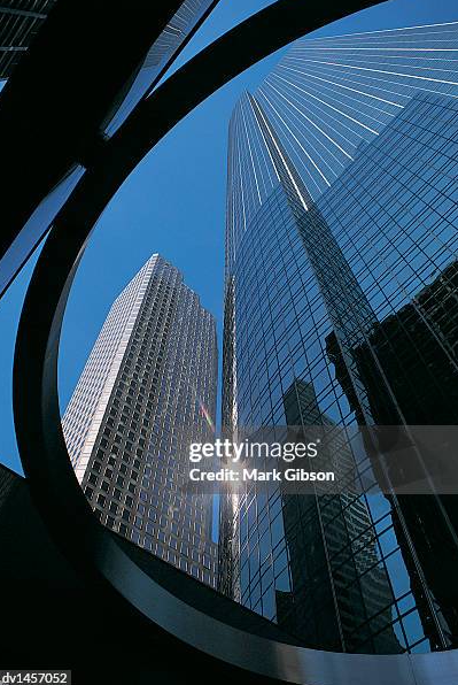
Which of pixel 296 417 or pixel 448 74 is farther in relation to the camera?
pixel 448 74

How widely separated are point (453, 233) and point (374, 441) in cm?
1737

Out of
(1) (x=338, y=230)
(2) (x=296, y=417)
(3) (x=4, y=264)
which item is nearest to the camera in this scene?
(3) (x=4, y=264)

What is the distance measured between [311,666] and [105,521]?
2397 inches

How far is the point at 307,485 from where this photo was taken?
1173 inches

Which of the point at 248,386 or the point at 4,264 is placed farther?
the point at 248,386

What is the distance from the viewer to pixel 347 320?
3848 centimetres

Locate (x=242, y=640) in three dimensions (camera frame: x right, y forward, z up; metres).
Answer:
(0.23, 8.95, -4.98)

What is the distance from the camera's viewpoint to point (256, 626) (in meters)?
9.99

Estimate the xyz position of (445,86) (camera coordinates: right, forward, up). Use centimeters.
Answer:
(2754, 6797, 3242)

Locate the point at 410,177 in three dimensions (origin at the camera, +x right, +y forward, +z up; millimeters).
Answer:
(16893, 49861, 15342)

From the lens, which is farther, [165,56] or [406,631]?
[406,631]

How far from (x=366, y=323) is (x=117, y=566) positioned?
107 ft

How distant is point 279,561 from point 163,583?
20.7 meters

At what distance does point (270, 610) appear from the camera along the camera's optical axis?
90.1ft

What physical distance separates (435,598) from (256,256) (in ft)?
160

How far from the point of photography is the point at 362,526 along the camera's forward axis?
24.4 m

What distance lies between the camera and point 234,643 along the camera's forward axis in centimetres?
884

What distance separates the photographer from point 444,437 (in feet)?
88.1

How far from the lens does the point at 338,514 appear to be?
2619cm

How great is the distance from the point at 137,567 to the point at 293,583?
19954 millimetres

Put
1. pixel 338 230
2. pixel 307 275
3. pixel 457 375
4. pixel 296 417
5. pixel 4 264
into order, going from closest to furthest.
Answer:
pixel 4 264, pixel 457 375, pixel 296 417, pixel 307 275, pixel 338 230

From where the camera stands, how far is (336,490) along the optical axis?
27.3 meters
